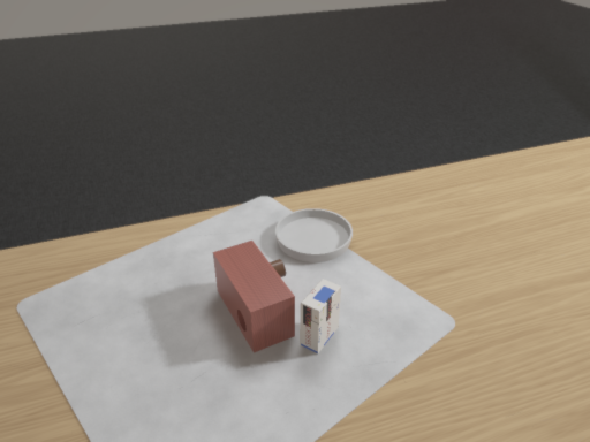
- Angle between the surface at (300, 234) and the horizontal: 0 deg
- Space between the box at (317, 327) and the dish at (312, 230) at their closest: 8.5 centimeters
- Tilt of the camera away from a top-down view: 55 deg
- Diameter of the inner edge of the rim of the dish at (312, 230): 8.6 centimeters
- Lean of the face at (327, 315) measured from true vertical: 0 deg
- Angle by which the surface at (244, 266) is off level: 0 deg
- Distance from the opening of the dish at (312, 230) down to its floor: 1.0 centimeters
